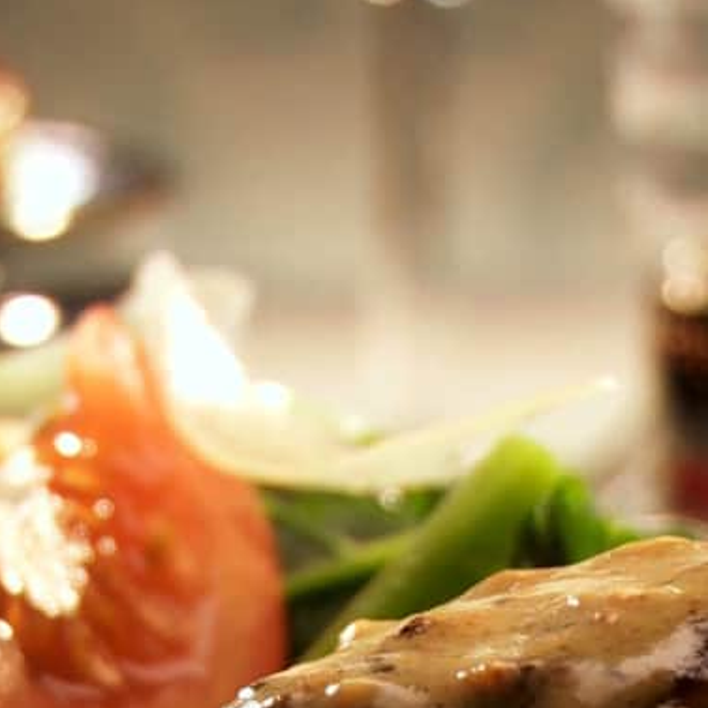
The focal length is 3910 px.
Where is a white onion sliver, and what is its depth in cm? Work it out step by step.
Location: (292, 423)
Edges: (126, 318), (472, 461)
Size in the image = √((472 - 126)² + (461 - 318)²) = 374 px
Physical size ≈ 4.1 cm
Depth = focal length · physical size / size in the image = 3910 · 4.1 / 374 = 42.9 cm
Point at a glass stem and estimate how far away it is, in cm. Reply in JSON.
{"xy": [406, 190], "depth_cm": 77.0}
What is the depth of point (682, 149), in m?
0.79
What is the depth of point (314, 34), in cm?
96.3
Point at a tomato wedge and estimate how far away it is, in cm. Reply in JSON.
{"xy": [91, 620], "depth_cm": 39.1}
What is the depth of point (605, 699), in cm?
30.0
